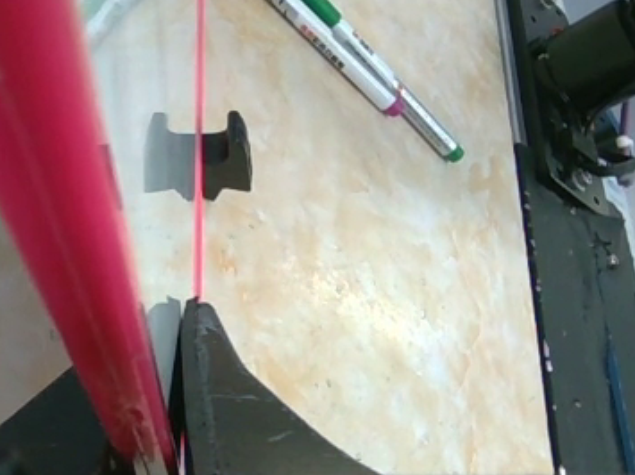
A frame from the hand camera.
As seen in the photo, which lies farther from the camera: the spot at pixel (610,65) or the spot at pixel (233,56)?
The spot at pixel (610,65)
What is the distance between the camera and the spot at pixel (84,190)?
Approximately 5.0 centimeters
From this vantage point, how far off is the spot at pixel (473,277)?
Approximately 40.7 centimeters
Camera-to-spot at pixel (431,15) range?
Approximately 49.5 centimeters
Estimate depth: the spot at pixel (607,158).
Approximately 56.8 centimeters
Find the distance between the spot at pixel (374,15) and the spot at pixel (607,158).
Approximately 21.7 centimeters
